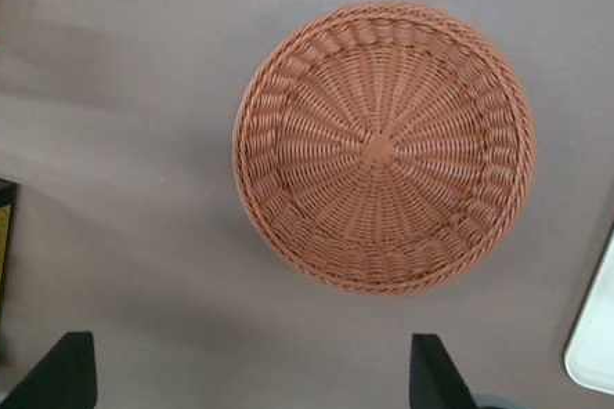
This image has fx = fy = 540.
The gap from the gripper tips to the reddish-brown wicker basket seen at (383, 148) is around 42.0 cm.
